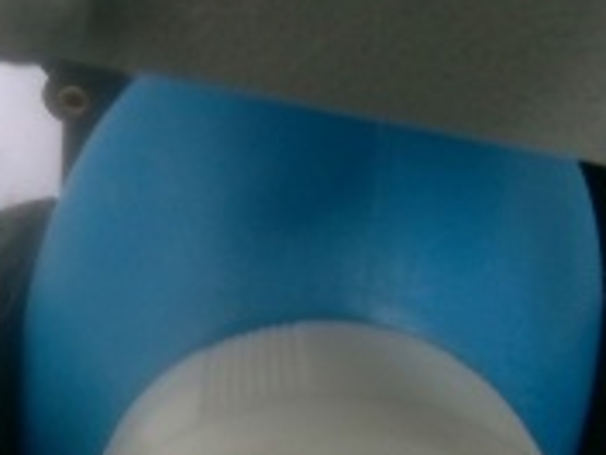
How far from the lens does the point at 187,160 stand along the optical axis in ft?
0.230

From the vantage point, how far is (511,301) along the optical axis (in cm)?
7.5

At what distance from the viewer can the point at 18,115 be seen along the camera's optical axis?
331 millimetres

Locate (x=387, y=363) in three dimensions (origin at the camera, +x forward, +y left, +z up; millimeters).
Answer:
(62, -6, -11)

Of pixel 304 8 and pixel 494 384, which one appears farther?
pixel 494 384

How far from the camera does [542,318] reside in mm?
77

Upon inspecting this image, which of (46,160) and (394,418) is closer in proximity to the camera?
(394,418)

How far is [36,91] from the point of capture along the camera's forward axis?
32.8 cm

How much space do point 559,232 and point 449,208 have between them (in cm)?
1.4

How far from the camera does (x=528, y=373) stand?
0.249 ft

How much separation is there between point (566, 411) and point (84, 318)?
0.049m

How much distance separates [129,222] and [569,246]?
0.044 m

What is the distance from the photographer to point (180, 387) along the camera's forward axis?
62 mm

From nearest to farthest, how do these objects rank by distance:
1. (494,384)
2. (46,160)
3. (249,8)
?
(249,8), (494,384), (46,160)

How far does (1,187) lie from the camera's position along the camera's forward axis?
1.114 ft

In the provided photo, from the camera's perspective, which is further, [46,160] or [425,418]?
[46,160]

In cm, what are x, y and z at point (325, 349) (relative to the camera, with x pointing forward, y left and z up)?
(6.3, -0.2, -1.0)

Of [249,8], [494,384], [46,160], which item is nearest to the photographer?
[249,8]

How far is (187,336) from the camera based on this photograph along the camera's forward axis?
68 millimetres

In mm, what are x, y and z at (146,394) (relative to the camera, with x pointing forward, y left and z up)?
(65, 14, -15)
